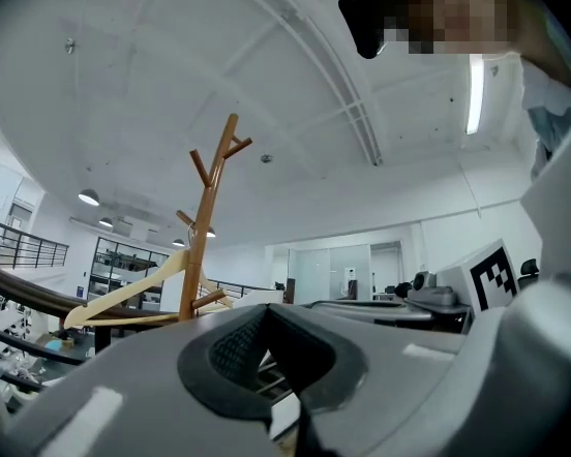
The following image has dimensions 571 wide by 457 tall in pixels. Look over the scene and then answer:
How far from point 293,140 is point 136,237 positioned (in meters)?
5.75

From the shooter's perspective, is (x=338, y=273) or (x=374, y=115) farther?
(x=338, y=273)

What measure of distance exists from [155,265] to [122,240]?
1598mm

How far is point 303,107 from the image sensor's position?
1.99 metres

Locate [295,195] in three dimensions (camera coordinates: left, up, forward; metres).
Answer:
(-0.242, 0.789, 3.741)

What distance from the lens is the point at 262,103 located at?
1.94 m

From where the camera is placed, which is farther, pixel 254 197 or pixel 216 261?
pixel 216 261

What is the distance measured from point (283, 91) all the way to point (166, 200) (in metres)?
4.50

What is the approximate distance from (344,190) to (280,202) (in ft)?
5.23

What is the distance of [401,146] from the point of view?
2.34 m

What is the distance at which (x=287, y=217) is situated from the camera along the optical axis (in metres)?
3.73

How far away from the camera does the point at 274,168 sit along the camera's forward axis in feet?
10.74

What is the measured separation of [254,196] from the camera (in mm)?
4342

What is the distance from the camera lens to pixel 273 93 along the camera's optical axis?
5.872ft

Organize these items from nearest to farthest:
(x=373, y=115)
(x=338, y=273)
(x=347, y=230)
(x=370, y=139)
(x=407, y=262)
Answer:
1. (x=373, y=115)
2. (x=370, y=139)
3. (x=347, y=230)
4. (x=407, y=262)
5. (x=338, y=273)

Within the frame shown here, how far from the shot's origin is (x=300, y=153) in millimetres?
2861

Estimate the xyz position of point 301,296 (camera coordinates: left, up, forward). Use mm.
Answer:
(-527, -2122, 4686)

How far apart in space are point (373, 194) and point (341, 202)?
0.63 meters

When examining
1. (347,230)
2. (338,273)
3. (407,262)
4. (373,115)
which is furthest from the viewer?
(338,273)

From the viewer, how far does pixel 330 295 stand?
167.23 inches

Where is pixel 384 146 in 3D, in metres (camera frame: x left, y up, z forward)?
(-1.745, 1.419, 2.352)

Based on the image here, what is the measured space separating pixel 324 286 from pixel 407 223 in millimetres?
2898

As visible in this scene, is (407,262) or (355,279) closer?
(355,279)
